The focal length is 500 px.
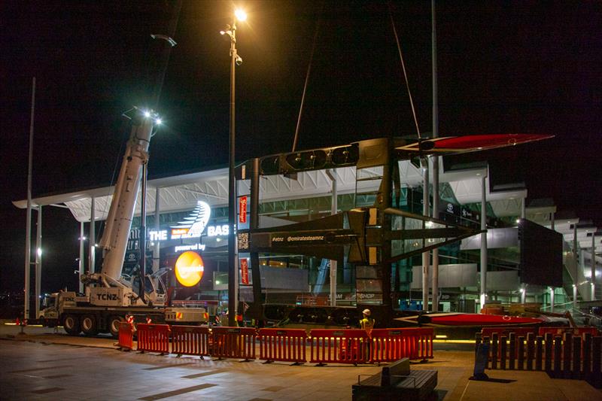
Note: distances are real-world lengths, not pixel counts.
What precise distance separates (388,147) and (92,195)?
37897 millimetres

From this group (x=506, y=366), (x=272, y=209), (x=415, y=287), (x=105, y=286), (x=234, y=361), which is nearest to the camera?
(x=506, y=366)

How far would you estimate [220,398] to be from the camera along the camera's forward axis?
388 inches

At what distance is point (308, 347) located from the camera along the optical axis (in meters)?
19.3

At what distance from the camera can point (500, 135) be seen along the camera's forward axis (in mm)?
14781

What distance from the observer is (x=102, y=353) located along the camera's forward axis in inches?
702

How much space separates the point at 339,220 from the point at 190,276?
11.1 meters

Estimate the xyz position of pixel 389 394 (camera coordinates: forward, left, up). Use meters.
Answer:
(7.41, -1.30, -2.85)

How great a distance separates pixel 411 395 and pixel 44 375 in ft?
32.2

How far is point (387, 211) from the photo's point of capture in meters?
15.1

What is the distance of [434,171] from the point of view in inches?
889

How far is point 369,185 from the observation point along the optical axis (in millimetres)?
21438

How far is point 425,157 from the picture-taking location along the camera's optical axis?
17750 mm

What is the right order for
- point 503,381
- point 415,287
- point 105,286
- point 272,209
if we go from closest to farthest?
point 503,381, point 105,286, point 415,287, point 272,209

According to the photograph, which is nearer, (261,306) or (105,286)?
(261,306)

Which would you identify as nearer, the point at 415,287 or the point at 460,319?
the point at 460,319

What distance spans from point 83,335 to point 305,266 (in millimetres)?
24903

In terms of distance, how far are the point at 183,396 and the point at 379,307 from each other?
7146 millimetres

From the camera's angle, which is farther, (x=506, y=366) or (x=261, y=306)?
(x=261, y=306)

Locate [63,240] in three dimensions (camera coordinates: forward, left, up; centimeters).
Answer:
(7419, 3488, -586)

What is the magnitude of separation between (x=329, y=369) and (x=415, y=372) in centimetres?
489

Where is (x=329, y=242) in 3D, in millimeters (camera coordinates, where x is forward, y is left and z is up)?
(15750, -904, -1314)

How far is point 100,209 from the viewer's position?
5569cm
